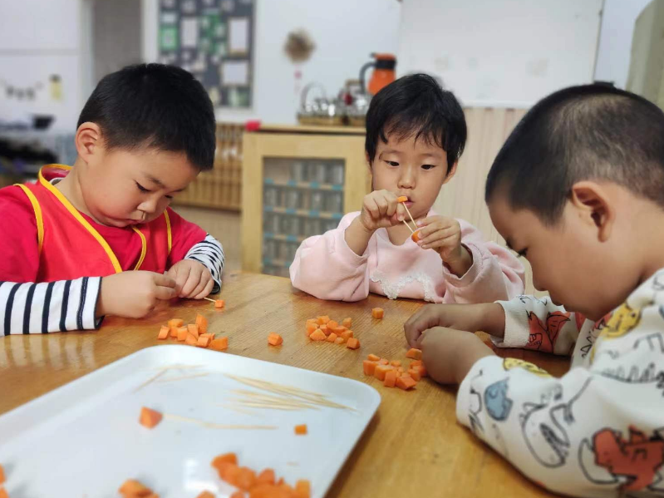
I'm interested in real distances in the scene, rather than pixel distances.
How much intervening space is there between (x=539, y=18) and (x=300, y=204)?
1423mm

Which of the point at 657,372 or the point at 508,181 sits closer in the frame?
the point at 657,372

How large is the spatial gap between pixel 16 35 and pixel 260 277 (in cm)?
773

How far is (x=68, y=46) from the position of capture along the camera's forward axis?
22.3ft

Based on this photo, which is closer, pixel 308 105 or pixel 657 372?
pixel 657 372

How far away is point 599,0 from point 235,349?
218cm

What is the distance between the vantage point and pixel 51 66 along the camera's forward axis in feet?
22.9

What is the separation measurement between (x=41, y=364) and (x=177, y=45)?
6083 millimetres

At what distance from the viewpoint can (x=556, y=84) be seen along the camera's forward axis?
2269mm

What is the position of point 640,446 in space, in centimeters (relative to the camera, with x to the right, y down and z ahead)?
(29, 19, 49)

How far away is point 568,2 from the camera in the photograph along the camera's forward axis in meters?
2.20

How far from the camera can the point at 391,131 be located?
3.97ft

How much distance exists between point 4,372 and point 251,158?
7.30 ft

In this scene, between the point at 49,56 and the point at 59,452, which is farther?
the point at 49,56

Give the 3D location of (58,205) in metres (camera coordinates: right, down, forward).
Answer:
(-0.56, -0.09, 1.07)

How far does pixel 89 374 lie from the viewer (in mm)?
653

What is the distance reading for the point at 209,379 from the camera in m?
0.71

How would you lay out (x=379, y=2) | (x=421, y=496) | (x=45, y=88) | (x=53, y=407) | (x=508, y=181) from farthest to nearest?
(x=45, y=88), (x=379, y=2), (x=508, y=181), (x=53, y=407), (x=421, y=496)

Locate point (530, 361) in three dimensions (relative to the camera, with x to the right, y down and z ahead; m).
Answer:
(0.32, 0.18, 0.83)

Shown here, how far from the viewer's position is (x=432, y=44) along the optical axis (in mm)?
2415

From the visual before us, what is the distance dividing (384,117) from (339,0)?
14.9 ft

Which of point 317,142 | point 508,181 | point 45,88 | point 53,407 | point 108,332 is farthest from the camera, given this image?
point 45,88

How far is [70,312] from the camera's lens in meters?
0.83
